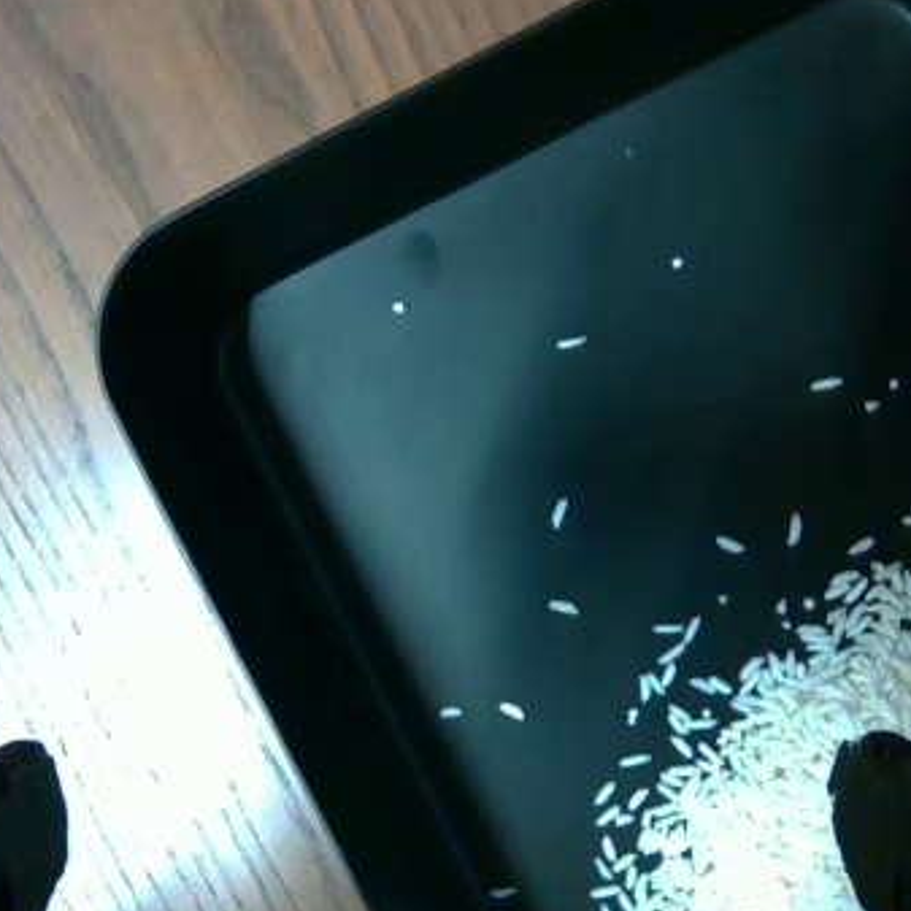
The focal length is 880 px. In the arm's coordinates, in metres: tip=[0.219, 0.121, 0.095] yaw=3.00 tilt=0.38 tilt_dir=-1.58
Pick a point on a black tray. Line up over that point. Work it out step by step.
Black tray: at (896, 152)
Where the gripper would land: (461, 590)
Offset right in the picture ≈ 0.090 m
Offset up in the picture ≈ 0.095 m
Picture right, in the arm's axes = (cos(yaw), sin(yaw)) = (cos(3.00), sin(3.00)) = (-0.990, 0.141)
Picture up, in the arm's axes = (-sin(yaw), cos(yaw)) = (-0.141, -0.990)
Move = offset right * picture right + offset up * picture up = 0.090 * (-0.990, 0.141) + 0.095 * (-0.141, -0.990) = (-0.102, -0.081) m
Goal = tip + move = (0.219, 0.121) + (-0.102, -0.081) = (0.117, 0.040) m
Distance to move = sqrt((-0.102)^2 + (-0.081)^2) = 0.130 m
Lined up to begin with (within 0.02 m)? 0.130 >= 0.02, so no
